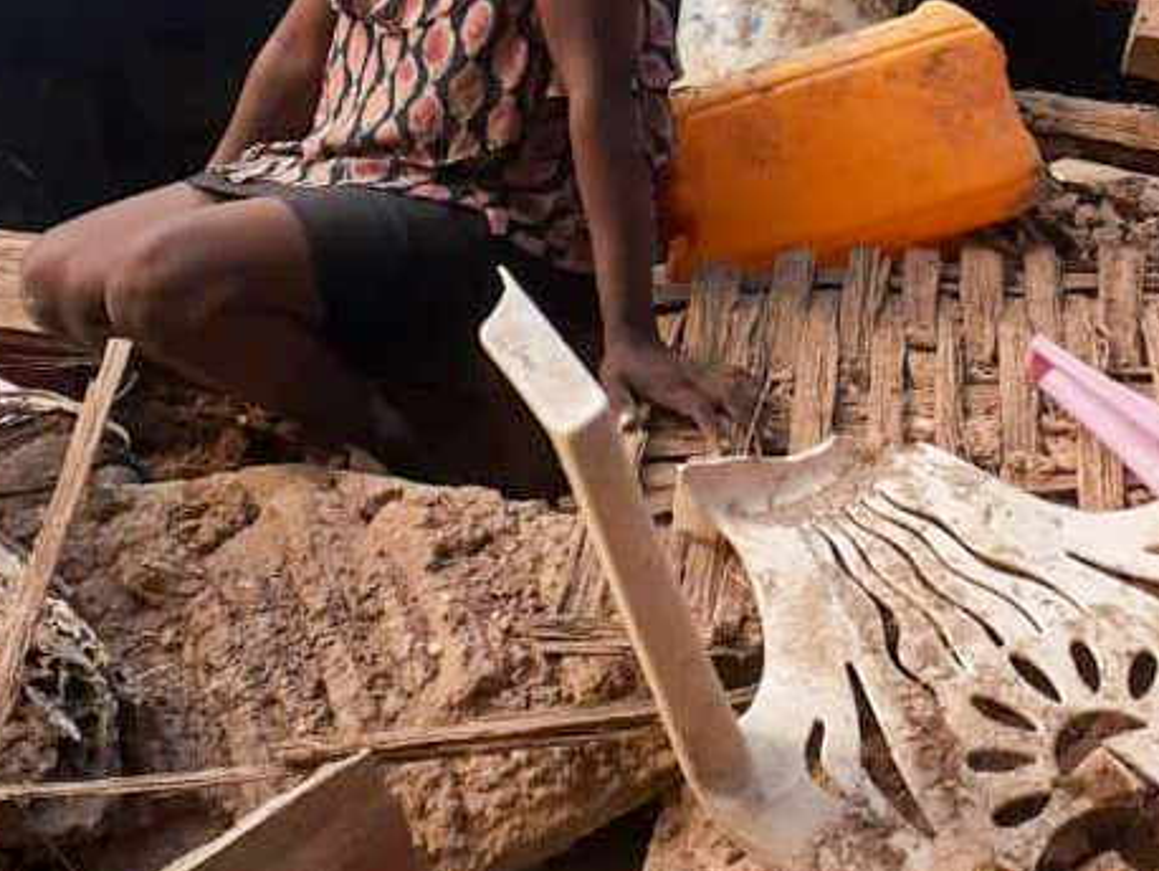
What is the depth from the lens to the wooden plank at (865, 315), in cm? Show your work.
Edges: (868, 250), (861, 366)
True size across the view: about 16.1 cm
Size in the image = sqrt((868 - 861)^2 + (366 - 250)^2) = 116 px
Focal length: about 2130 px
Depth = focal length * true size / size in the image = 2130 * 16.1 / 116 = 295.6 cm
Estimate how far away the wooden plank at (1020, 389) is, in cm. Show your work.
Edges: (1022, 315), (1023, 482)
True size across the view: about 20.7 cm
Size in the image = sqrt((1023 - 1022)^2 + (482 - 315)^2) = 167 px
Depth = focal length * true size / size in the image = 2130 * 20.7 / 167 = 264.0 cm
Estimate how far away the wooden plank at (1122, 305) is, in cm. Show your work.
Edges: (1121, 249), (1121, 377)
True size across the view: about 17.7 cm
Size in the image = 377 - 249 = 128 px
Depth = focal length * true size / size in the image = 2130 * 17.7 / 128 = 294.5 cm
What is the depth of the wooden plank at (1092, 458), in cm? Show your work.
Edges: (1081, 301), (1104, 511)
True size across the view: about 24.3 cm
Size in the image = sqrt((1104 - 1081)^2 + (511 - 301)^2) = 211 px
Depth = focal length * true size / size in the image = 2130 * 24.3 / 211 = 245.3 cm
